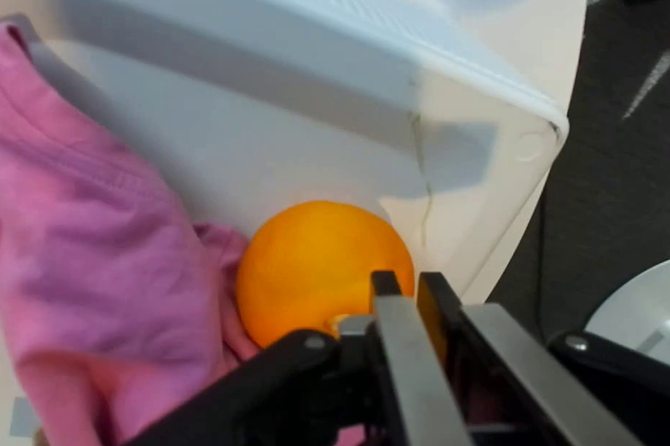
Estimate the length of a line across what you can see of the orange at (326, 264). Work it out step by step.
Real size ≈ 8.0 cm
Opposite edges: (238, 310), (394, 229)
Apparent size = √((394 − 238)² + (310 − 229)²) = 176 px
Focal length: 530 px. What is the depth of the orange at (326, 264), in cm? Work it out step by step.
Distance from the camera = focal length × real size ÷ apparent size = 530 × 8.0 ÷ 176 = 24.1 cm
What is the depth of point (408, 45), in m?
0.202
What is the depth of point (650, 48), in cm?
119.0
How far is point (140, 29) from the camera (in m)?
0.184
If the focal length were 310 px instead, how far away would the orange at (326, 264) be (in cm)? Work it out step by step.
Distance from the camera = focal length × real size ÷ apparent size = 310 × 8.0 ÷ 176 = 14.1 cm
